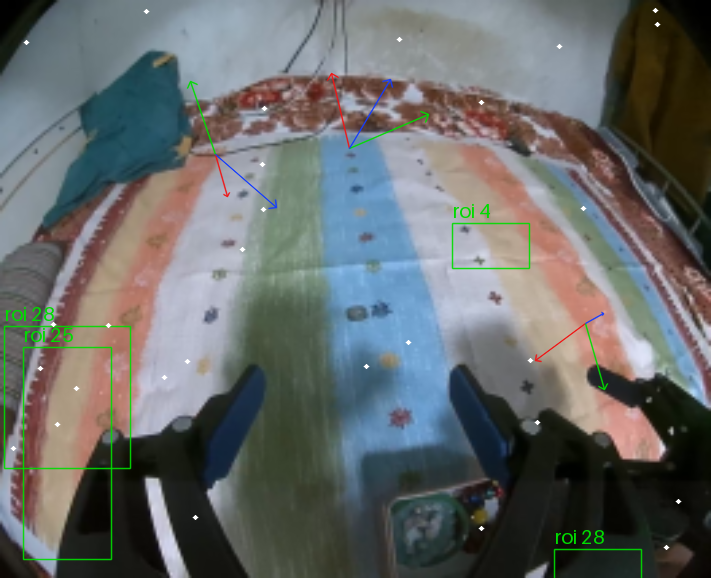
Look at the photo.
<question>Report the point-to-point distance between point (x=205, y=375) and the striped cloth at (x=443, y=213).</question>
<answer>382 mm</answer>
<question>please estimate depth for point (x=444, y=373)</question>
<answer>258 mm</answer>
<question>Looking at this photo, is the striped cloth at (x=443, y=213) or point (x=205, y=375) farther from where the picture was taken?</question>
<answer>the striped cloth at (x=443, y=213)</answer>
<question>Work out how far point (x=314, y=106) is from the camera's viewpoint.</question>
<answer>659 mm</answer>
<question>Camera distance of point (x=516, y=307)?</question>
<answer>304 mm</answer>
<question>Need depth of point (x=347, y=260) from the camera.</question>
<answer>342 mm</answer>
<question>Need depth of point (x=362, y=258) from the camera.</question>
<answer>345 mm</answer>
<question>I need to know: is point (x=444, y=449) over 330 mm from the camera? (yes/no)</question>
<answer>no</answer>
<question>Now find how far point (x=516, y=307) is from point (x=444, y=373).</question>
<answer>133 mm</answer>
